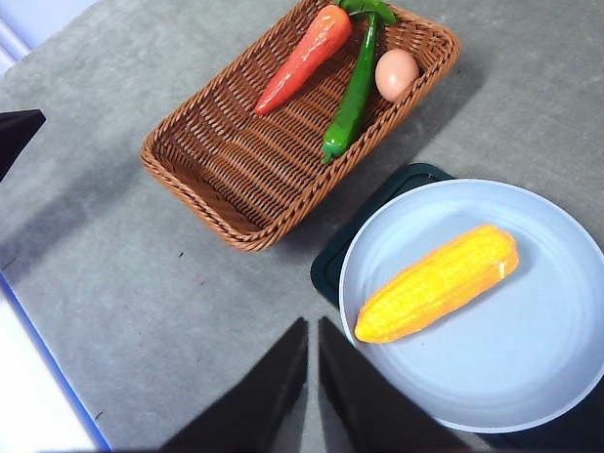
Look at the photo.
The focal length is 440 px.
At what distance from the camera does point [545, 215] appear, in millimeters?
351 millimeters.
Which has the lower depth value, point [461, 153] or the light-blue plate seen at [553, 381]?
The light-blue plate seen at [553, 381].
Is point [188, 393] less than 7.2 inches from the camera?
No.
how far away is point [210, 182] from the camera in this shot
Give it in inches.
18 inches.
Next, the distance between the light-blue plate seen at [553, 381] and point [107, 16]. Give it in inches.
30 inches.
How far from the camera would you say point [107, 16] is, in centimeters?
69 centimeters.
